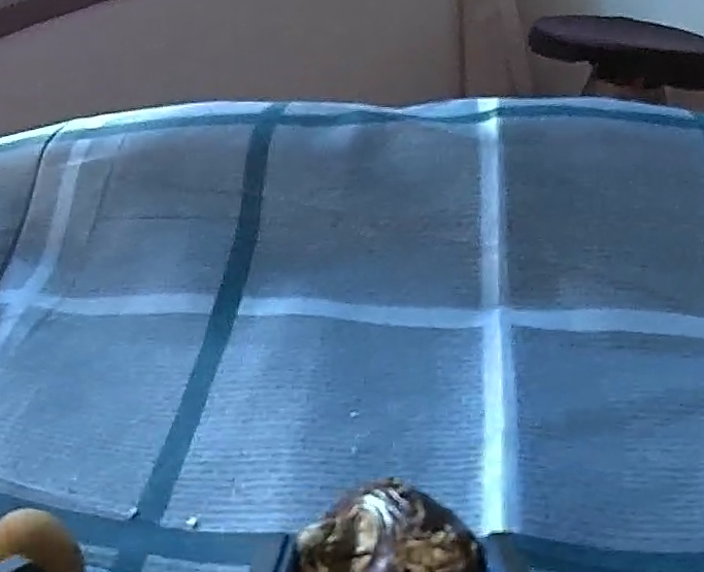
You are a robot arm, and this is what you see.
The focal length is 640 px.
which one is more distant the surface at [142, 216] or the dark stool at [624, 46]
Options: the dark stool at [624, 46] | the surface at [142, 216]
the dark stool at [624, 46]

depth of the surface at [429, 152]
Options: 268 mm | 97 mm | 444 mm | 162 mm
268 mm

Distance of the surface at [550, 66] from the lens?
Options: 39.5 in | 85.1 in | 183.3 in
85.1 in

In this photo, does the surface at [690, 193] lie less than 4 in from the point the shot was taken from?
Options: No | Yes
No

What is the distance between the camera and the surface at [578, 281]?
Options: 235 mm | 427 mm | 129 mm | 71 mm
235 mm

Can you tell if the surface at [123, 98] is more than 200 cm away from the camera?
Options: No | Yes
No

